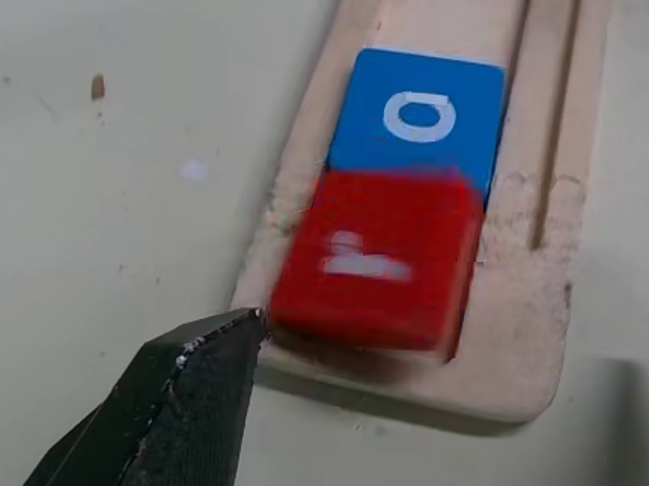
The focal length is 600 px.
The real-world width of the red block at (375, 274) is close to 3.0 centimetres.
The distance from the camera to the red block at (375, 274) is 9.7 centimetres.
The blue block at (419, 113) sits 11.2 centimetres from the camera.
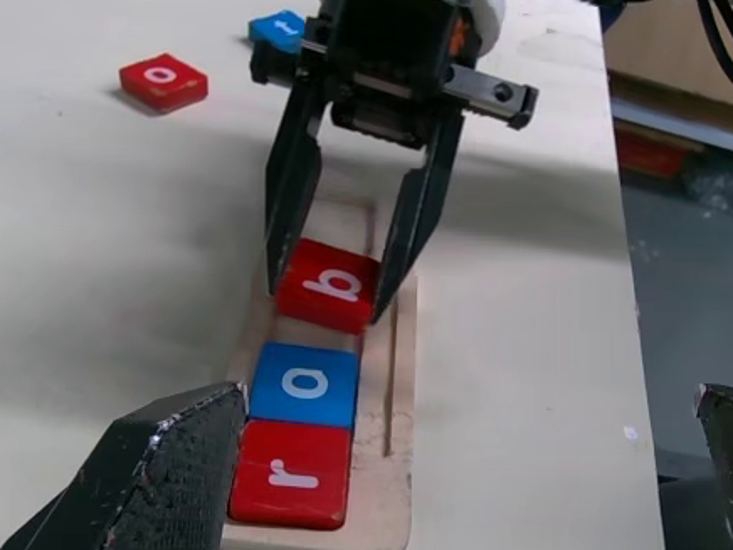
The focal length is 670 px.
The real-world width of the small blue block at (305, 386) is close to 3.2 centimetres.
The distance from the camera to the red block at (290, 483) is 18.5 centimetres.
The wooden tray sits 18.4 centimetres from the camera.
